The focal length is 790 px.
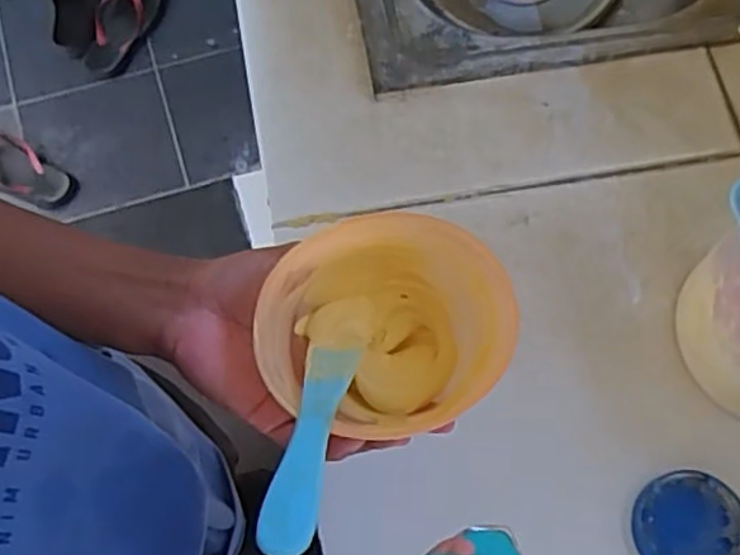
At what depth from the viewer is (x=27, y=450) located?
0.313m

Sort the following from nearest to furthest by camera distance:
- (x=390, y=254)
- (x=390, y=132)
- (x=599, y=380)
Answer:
1. (x=390, y=254)
2. (x=599, y=380)
3. (x=390, y=132)

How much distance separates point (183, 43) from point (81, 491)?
1.480 metres

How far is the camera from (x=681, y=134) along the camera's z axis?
671mm

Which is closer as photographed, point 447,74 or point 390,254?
point 390,254

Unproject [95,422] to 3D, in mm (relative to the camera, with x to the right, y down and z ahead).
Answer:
(-127, 67, 364)

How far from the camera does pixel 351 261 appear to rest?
1.430 feet

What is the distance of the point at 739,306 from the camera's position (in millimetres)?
497

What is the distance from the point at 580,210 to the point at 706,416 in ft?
0.612

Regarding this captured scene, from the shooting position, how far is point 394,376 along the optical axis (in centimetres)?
43.7

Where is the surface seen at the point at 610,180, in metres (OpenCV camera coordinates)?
(0.198, -0.079, 0.657)

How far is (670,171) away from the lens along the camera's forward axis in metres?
0.661

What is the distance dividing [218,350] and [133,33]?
1445 mm

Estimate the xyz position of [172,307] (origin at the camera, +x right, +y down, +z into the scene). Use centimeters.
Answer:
(-10.5, 1.6, 42.3)

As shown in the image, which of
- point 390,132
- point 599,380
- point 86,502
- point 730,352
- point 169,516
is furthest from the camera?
point 390,132

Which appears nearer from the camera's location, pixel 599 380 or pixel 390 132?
pixel 599 380

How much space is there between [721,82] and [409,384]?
1.451 feet

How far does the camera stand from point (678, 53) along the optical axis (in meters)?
0.700

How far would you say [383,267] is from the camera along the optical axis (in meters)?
0.441

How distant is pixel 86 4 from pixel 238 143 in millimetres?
461

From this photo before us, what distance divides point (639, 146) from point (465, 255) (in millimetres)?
328

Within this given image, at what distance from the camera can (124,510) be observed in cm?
37.9

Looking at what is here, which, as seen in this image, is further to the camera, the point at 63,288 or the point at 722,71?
the point at 722,71
